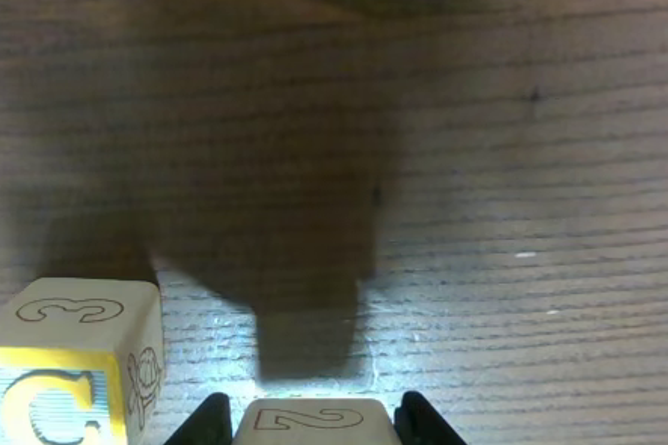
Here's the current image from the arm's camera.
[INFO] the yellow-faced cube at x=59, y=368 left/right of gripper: Left.
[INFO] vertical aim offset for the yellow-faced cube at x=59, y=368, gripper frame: Up: 15 millimeters.
